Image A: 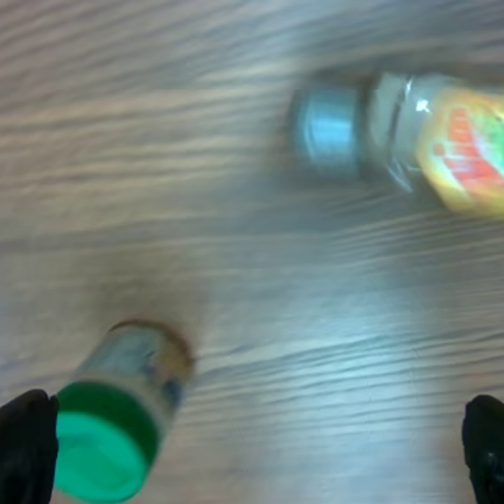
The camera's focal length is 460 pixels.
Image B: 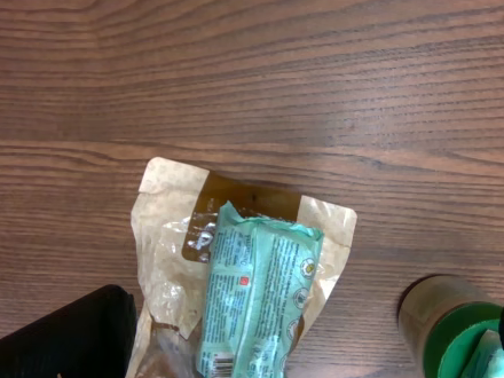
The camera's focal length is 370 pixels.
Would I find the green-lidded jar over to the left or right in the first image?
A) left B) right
A
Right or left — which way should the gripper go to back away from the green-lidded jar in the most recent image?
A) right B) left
B
